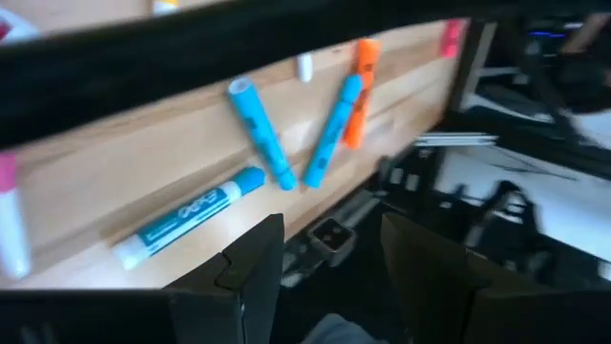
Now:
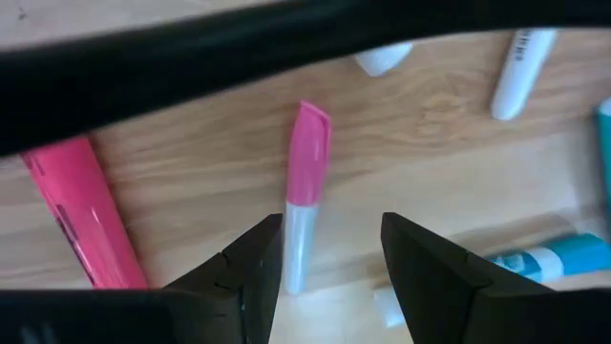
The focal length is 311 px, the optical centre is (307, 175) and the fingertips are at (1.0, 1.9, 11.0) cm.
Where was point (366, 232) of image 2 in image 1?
[88, 202]
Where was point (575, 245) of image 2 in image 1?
[246, 174]
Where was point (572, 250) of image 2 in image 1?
[245, 178]
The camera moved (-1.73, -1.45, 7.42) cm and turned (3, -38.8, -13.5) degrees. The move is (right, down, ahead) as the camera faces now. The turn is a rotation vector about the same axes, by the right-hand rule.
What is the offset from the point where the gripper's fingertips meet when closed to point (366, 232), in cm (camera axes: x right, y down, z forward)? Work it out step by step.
Match in image 1: (88, 202)
Lens distortion: too large to triangulate
Estimated depth ≈ 14.1 cm
Right of the camera = (x - centre x) · depth / focal length = (366 - 307) · 14.1 / 311 = 2.7 cm
Down from the camera = (y - centre y) · depth / focal length = (232 - 175) · 14.1 / 311 = 2.6 cm
Offset = (right, down, depth) - fingertips = (2.7, 2.6, 14.1) - (1.0, 1.9, 11.0) = (1.7, 0.7, 3.1) cm
If I closed now, would that point be between the fingertips? no
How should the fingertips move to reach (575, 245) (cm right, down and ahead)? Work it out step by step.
Match in image 1: (246, 174)
Lens distortion: small
Corrected for the turn = (246, 174) rotated by (-3, 38.8, 13.5) degrees = (468, 203)
Disparity in x = 468 - 575 = -107 px
Pixels from centre = 468 - 307 = 161 px
Depth = (focal length · move right - pixels from centre · move ahead) / disparity = (311 · (-1.73) - 161 · 7.42) / (-107) = (-538.03 - 1194.62) / (-107) = -1732.65 / (-107) = 16.2 cm
Right of the camera ≈ 14.2 cm
Down from the camera ≈ 3.7 cm
Offset = (right, down, depth) - fingertips = (14.2, 3.7, 16.2) - (1.0, 1.9, 11.0) = (13.2, 1.8, 5.2) cm
If I closed now, would that point be between the fingertips? no
